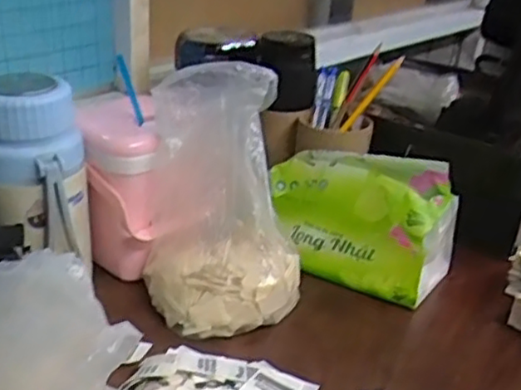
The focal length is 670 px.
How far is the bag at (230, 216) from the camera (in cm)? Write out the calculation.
Opposite edges: (197, 64), (230, 337)
Real size ≈ 24.2 cm
Apparent size = √((230 - 197)² + (337 - 64)²) = 275 px
Distance from the camera = focal length · real size / apparent size = 670 · 24.2 / 275 = 59.0 cm
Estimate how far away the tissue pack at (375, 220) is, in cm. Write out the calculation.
Opposite edges: (273, 204), (458, 204)
Real size ≈ 19.0 cm
Apparent size = 458 - 273 = 185 px
Distance from the camera = focal length · real size / apparent size = 670 · 19.0 / 185 = 68.8 cm
